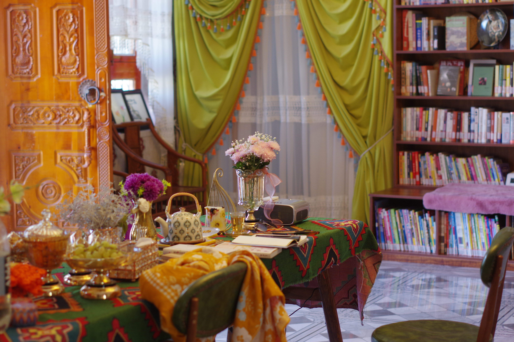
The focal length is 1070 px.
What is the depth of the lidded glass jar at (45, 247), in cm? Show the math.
Edges: (41, 211), (61, 292)
True span: about 23.4 cm
Span in pixels = sqrt((61 - 41)^2 + (292 - 211)^2) = 83 px
Distance = focal length * true span / span in pixels = 1070 * 23.4 / 83 = 301.7 cm
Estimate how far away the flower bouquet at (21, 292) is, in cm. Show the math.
Edges: (27, 263), (24, 326)
True span: about 15.6 cm
Span in pixels = sqrt((27 - 24)^2 + (326 - 263)^2) = 63 px
Distance = focal length * true span / span in pixels = 1070 * 15.6 / 63 = 265.0 cm
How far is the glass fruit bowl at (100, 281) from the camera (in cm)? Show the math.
Edges: (64, 258), (136, 257)
True span: about 20.0 cm
Span in pixels = sqrt((136 - 64)^2 + (258 - 257)^2) = 72 px
Distance = focal length * true span / span in pixels = 1070 * 20.0 / 72 = 297.2 cm
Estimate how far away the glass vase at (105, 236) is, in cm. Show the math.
Edges: (88, 236), (121, 235)
True span: about 10.4 cm
Span in pixels = sqrt((121 - 88)^2 + (236 - 235)^2) = 33 px
Distance = focal length * true span / span in pixels = 1070 * 10.4 / 33 = 337.2 cm
